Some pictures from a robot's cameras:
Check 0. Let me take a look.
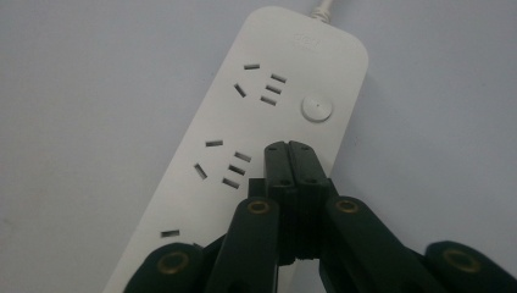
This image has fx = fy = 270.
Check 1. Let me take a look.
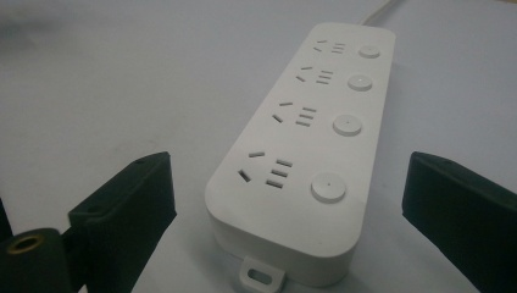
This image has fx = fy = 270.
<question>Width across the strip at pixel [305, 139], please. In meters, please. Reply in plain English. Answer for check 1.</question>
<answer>The strip at pixel [305, 139] is approximately 0.066 m in width.</answer>
